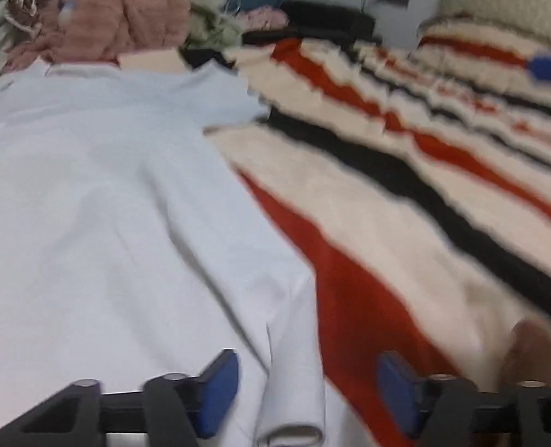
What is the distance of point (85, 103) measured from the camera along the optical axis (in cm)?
48.0

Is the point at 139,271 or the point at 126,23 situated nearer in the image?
the point at 139,271

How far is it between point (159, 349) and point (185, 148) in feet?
0.809

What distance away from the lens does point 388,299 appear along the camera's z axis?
0.836 feet

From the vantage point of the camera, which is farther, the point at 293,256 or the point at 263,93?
the point at 263,93

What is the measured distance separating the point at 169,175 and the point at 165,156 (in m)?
0.040

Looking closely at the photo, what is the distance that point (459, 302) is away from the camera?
263 mm

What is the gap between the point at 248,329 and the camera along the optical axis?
8.32 inches

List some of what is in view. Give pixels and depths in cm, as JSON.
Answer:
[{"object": "blanket", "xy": [443, 187], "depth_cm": 43.2}]

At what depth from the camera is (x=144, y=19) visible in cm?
111.8

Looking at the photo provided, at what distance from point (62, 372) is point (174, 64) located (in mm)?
626

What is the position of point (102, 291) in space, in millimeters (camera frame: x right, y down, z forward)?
(-99, 37, 217)

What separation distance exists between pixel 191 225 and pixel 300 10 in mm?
1916

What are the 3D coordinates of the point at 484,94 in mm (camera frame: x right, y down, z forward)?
(545, -358, 955)

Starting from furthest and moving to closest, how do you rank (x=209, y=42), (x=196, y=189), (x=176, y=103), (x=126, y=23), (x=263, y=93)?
(x=209, y=42) > (x=126, y=23) > (x=263, y=93) > (x=176, y=103) > (x=196, y=189)

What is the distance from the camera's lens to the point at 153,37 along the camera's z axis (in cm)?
116.8

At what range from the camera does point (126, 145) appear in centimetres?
38.3

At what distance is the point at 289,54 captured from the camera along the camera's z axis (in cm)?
81.6
